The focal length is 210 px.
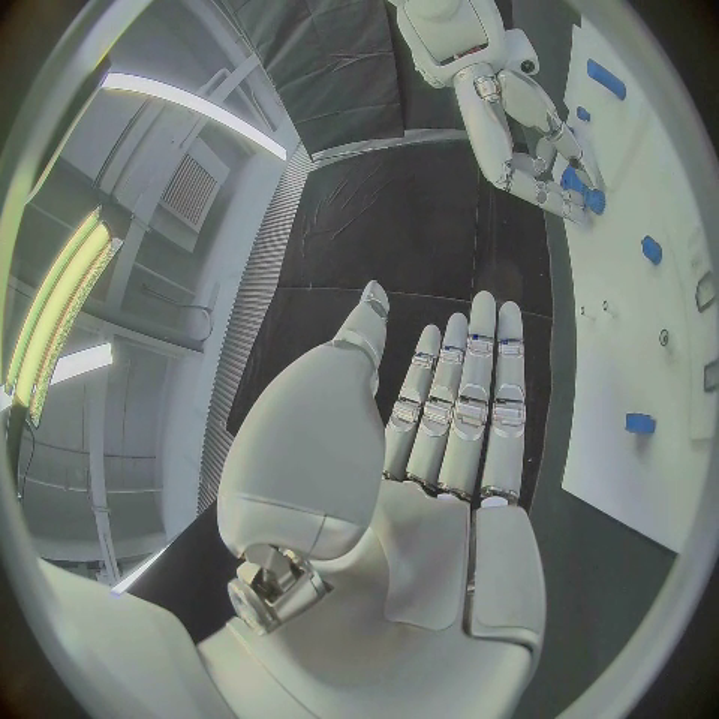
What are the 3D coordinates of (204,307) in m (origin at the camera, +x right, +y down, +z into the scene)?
(-1.198, -0.330, 1.235)

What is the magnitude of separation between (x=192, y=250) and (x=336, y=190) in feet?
4.375

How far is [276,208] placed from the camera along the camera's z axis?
4.028 ft

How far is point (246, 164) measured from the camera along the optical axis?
4.579ft

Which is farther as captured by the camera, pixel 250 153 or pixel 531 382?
pixel 250 153

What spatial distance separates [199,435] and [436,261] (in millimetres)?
1603

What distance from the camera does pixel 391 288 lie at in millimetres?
743

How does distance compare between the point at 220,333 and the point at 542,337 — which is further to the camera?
the point at 220,333

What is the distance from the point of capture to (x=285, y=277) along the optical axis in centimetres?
100.8

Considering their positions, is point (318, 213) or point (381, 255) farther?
point (318, 213)

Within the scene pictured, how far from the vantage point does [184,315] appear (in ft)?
4.275

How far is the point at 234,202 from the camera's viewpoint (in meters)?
1.334

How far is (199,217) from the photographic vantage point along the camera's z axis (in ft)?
4.068

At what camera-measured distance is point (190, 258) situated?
1.287m

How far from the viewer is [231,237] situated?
1288mm

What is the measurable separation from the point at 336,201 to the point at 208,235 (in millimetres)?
1220

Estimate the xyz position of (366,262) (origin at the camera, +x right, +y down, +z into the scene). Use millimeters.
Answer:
(11, -335, 814)

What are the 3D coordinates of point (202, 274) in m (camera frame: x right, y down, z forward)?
(-1.285, -0.562, 1.271)

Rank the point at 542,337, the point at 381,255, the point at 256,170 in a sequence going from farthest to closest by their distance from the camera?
the point at 256,170 → the point at 381,255 → the point at 542,337

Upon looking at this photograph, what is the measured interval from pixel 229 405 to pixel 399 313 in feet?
3.286

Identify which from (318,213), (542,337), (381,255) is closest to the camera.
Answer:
(542,337)

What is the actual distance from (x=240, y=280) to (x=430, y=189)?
124.9cm

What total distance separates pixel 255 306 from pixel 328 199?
64.9 cm
